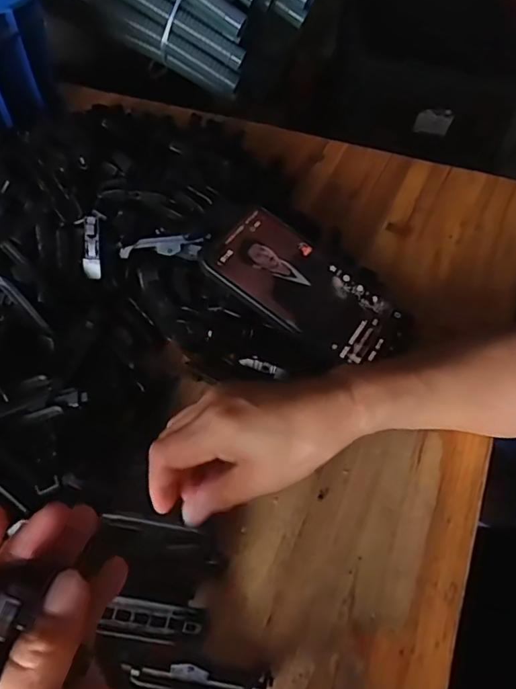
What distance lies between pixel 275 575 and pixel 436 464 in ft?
0.419

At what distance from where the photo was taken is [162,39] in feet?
2.506

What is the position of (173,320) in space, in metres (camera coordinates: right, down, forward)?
(-0.065, -0.019, 0.418)

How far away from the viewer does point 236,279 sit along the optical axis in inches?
15.67

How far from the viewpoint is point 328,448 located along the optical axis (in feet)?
0.978

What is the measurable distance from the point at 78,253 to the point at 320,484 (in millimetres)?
261

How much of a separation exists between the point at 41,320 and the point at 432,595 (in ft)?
1.044

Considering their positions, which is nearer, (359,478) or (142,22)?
(359,478)

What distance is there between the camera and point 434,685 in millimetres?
285

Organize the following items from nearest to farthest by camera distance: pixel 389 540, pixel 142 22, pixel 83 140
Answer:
pixel 389 540
pixel 83 140
pixel 142 22

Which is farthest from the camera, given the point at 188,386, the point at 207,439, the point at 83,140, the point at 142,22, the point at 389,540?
the point at 142,22

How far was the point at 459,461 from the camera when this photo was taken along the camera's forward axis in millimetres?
358

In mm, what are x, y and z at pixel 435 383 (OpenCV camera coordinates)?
(107, 23, 321)

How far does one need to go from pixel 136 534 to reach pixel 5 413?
10.9cm

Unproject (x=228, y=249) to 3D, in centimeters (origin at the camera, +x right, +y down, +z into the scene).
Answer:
(-2.2, -7.2, 40.5)

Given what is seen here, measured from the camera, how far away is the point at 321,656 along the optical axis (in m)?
0.297

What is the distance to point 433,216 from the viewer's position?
0.517 m

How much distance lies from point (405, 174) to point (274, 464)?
1.301 ft

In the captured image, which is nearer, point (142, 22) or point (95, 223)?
point (95, 223)

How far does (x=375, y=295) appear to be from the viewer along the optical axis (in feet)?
1.389

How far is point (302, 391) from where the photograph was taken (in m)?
0.308

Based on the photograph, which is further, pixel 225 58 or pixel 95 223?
pixel 225 58

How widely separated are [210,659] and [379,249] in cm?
34.2
